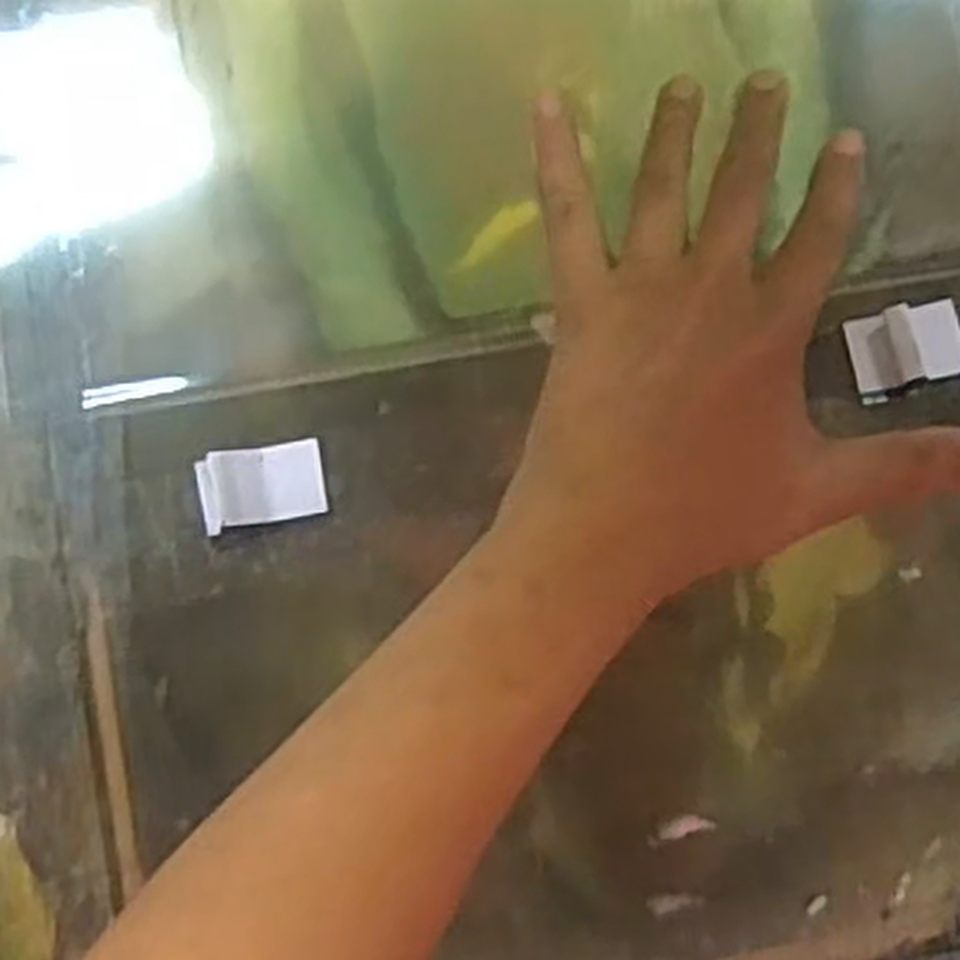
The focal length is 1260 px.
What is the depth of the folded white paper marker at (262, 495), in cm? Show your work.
Edges: (197, 499), (325, 476)
Physical size across the line of sight ≈ 4.6 cm
Size in pixels = √((325 − 197)² + (499 − 476)²) = 130 px
Depth = focal length × physical size ÷ size in pixels = 1260 × 4.6 ÷ 130 = 44.6 cm
